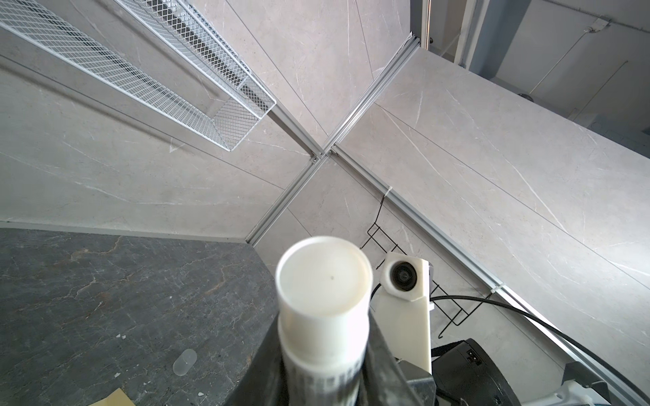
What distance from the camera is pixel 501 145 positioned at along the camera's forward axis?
67.2 cm

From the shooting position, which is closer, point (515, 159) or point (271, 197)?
point (515, 159)

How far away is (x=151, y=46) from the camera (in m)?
0.363

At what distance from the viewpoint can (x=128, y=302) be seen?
1.275 feet

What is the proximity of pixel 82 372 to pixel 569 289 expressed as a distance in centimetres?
94.2

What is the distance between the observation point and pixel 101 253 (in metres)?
0.419

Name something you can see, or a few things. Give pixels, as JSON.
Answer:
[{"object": "small clear cylinder", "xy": [185, 362]}]

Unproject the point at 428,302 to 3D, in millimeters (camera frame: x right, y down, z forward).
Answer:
(80, 80, 175)

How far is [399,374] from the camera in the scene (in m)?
0.066

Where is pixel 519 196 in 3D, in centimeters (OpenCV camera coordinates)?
(54.1, 1.0, 63.0)

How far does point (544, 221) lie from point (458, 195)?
20.6 centimetres

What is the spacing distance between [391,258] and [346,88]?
0.675 meters

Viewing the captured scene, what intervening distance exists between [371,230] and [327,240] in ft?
2.365

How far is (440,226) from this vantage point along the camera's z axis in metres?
0.688

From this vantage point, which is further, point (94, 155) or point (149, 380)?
point (94, 155)

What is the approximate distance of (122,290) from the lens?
0.397 m

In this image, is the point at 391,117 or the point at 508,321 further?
the point at 391,117

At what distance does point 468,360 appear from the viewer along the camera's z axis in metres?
0.205
